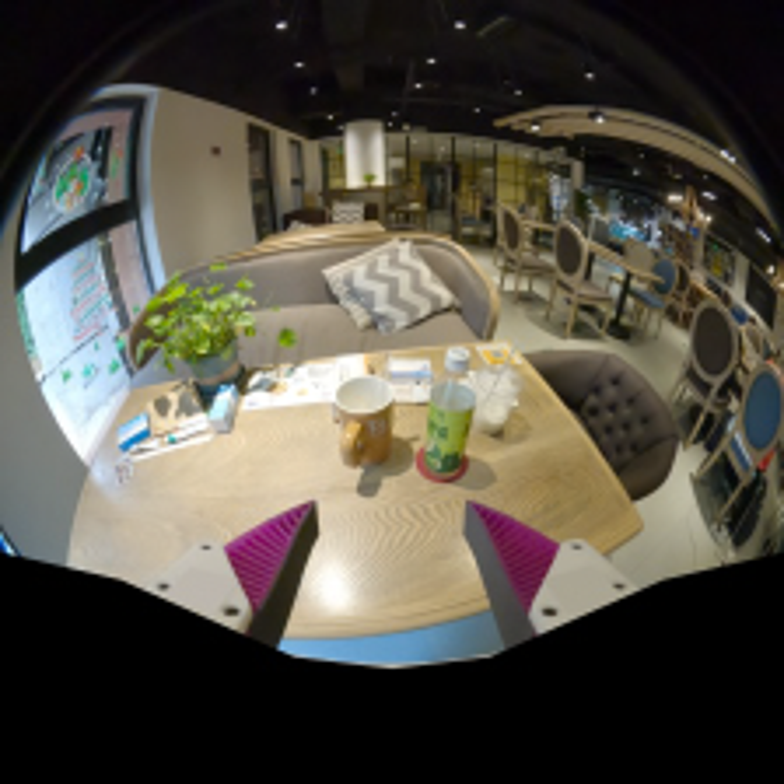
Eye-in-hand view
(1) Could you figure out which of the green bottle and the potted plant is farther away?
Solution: The potted plant
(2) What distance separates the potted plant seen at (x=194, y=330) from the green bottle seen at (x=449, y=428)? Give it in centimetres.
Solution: ~54.3 cm
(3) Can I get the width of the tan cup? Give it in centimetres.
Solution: ~7.6 cm
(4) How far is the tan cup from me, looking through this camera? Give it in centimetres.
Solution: ~43.3 cm
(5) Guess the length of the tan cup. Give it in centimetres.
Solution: ~13.7 cm
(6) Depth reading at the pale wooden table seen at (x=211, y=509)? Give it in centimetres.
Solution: ~41.4 cm
